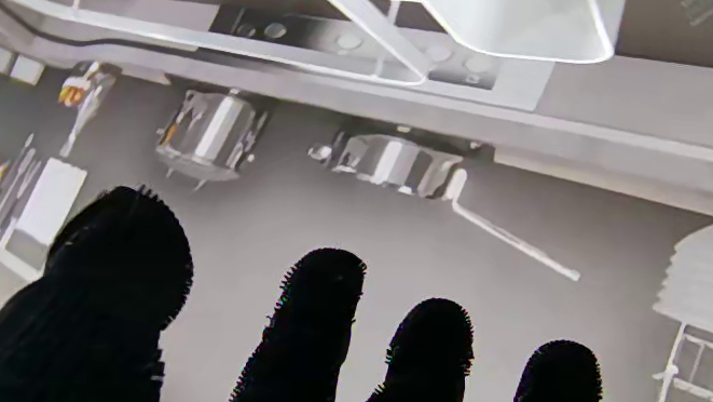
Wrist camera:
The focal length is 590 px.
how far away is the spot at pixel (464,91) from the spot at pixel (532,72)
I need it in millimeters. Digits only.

56

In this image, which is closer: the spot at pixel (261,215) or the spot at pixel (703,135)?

spot at pixel (703,135)

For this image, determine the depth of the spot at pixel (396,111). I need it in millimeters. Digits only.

520

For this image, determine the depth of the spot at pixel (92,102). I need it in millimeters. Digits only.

752

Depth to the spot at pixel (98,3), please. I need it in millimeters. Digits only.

842

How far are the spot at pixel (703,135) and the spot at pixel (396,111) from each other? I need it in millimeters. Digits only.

235

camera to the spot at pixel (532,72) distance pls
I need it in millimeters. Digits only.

476

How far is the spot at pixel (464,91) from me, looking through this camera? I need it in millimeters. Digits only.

498

